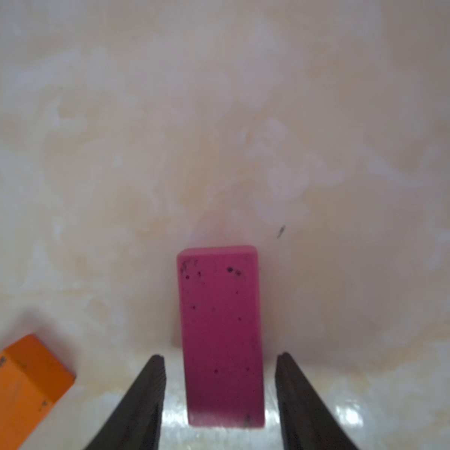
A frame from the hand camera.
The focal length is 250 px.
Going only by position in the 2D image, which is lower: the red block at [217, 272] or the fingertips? the fingertips
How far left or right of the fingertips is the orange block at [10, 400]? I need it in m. left: 0.083 metres
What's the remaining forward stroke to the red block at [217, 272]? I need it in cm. about 1.0 centimetres
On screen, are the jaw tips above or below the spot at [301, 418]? above
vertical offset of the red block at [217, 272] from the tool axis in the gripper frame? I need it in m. up: 0.034 metres
